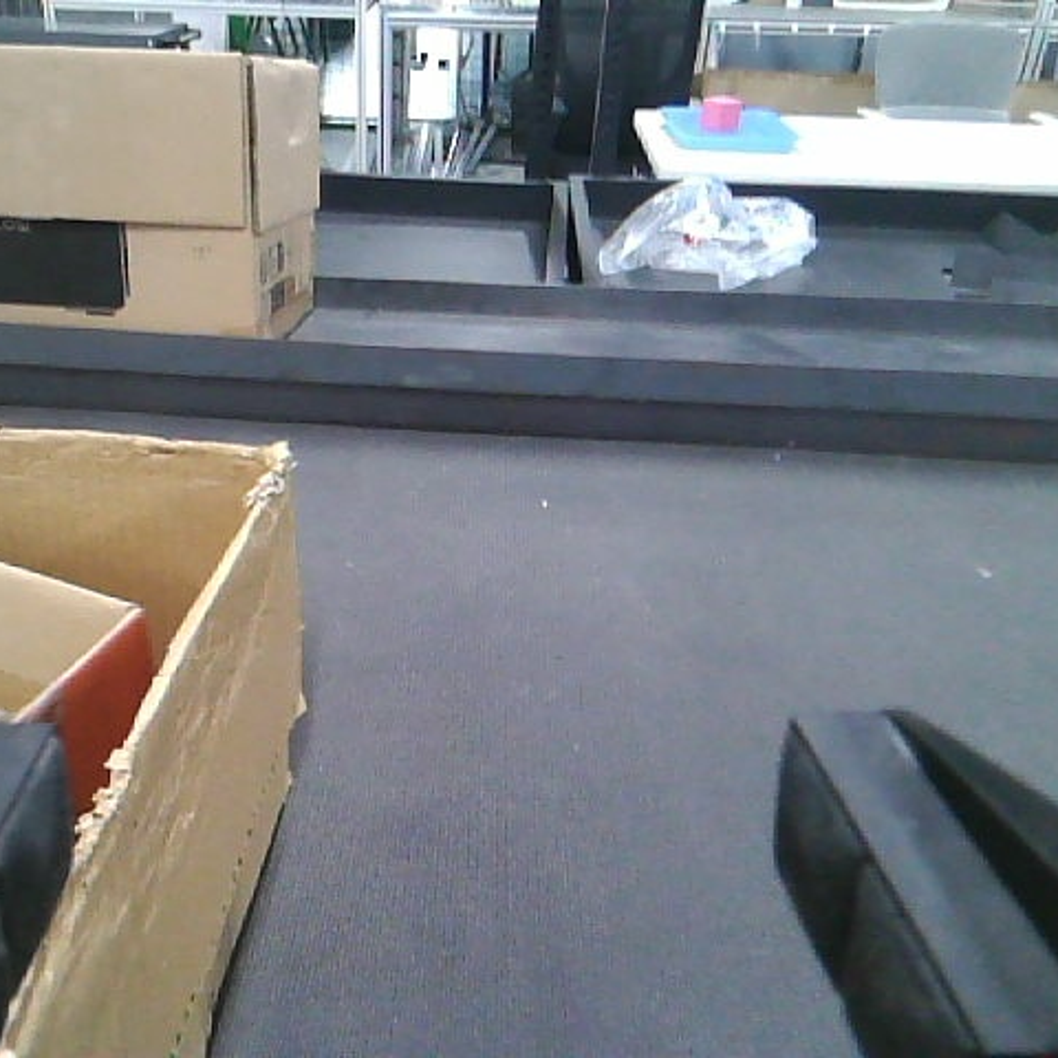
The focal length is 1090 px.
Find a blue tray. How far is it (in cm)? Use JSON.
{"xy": [759, 133], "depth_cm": 211.8}
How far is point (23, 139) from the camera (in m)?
0.839
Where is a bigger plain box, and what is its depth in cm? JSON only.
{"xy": [177, 527], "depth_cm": 50.1}
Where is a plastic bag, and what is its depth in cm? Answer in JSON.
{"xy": [691, 230], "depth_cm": 153.8}
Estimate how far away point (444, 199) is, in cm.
176.0
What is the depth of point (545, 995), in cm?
46.4
